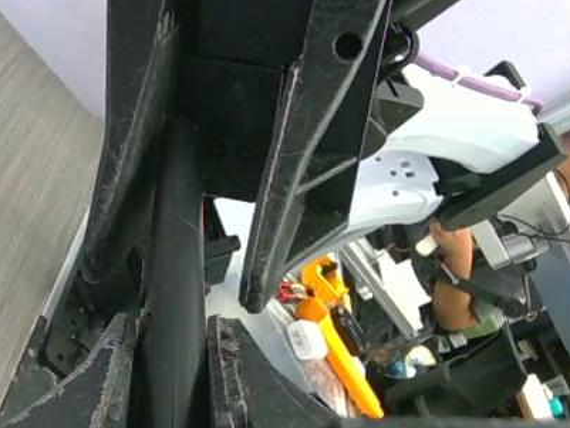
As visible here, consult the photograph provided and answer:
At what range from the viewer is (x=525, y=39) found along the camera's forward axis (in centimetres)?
74.5

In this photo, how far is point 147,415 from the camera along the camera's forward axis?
0.323 feet

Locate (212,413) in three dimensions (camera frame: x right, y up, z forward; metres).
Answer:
(-0.011, -0.029, 0.087)

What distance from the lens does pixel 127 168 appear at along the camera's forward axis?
0.17 metres

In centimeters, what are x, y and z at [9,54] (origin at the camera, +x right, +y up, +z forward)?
(-29.6, 17.2, 63.0)

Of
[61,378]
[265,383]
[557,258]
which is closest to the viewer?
[265,383]

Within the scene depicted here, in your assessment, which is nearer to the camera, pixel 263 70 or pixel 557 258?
pixel 263 70

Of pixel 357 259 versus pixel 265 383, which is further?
pixel 357 259

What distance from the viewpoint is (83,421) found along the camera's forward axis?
0.252ft

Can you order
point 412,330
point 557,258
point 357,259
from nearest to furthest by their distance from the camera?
1. point 557,258
2. point 357,259
3. point 412,330

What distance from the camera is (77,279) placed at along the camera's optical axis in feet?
1.73

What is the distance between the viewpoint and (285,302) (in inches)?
37.74

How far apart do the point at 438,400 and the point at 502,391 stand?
0.936 feet

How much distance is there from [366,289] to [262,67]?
52.01 inches

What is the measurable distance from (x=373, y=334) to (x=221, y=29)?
1.46 meters

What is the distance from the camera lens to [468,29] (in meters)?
0.74

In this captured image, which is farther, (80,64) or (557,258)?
(557,258)

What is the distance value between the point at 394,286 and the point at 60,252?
3.602 ft

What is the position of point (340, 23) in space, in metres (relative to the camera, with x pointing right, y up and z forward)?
(0.015, 0.054, 0.181)

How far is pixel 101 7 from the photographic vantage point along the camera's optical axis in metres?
0.69

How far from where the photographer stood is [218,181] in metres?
0.23

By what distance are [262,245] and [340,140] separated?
0.213 feet

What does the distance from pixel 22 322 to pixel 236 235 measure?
18.5 centimetres
